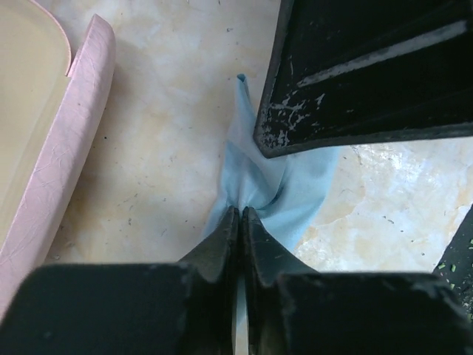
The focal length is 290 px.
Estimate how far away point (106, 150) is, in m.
0.159
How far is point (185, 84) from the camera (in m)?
0.157
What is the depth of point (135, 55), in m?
0.160
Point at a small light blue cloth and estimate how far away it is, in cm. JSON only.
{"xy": [284, 184], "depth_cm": 14.6}
